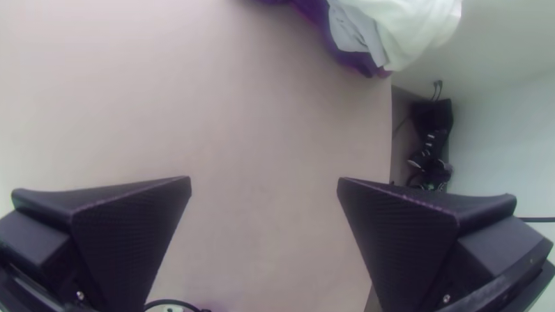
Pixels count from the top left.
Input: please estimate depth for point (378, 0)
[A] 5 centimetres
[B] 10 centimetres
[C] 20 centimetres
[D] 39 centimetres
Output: [C] 20 centimetres
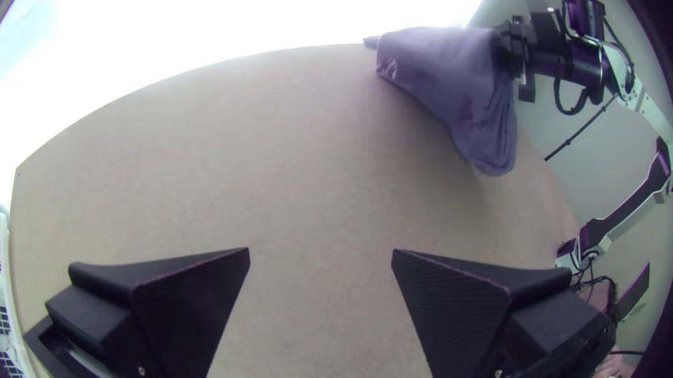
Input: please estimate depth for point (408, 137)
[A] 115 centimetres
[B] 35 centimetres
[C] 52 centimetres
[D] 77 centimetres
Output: [B] 35 centimetres
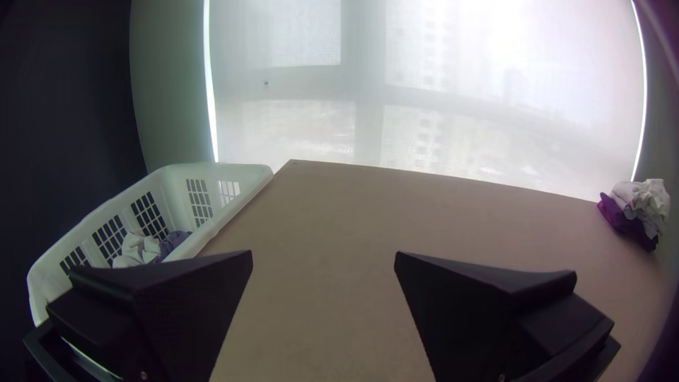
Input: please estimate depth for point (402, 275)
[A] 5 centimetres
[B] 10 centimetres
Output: [B] 10 centimetres
